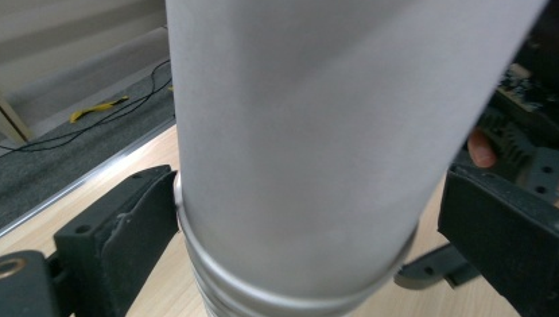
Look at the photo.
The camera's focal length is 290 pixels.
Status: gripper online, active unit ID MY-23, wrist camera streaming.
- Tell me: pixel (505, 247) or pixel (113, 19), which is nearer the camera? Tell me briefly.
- Pixel (505, 247) is closer to the camera.
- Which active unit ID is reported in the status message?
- The active unit ID reported is MY-23.
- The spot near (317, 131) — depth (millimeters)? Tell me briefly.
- I'd say 48 mm.
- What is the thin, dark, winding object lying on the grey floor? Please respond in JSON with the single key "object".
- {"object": "cable"}
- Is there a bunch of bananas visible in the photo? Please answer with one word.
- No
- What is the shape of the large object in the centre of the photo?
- The large central object is roughly cylindrical.
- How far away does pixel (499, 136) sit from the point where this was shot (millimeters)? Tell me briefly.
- Somewhere near 148 mm.
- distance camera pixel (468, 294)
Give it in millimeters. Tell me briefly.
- Close to 375 mm.
